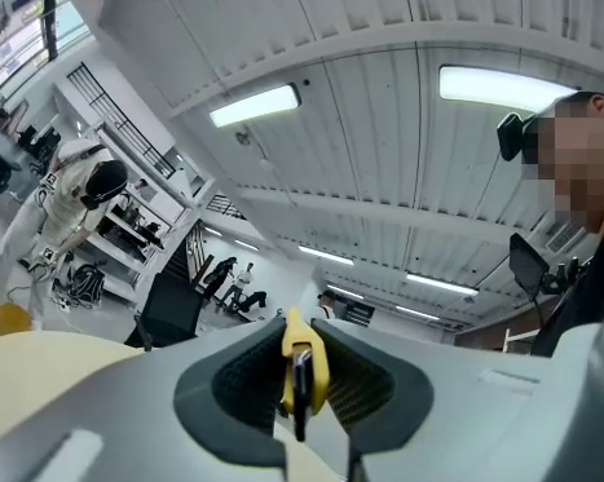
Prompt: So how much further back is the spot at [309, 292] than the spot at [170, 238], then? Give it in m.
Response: 2.96 metres

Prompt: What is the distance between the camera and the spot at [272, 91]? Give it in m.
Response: 1.26 metres

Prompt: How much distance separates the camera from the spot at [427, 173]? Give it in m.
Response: 1.73 metres

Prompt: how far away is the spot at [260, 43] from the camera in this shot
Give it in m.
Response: 1.18 metres

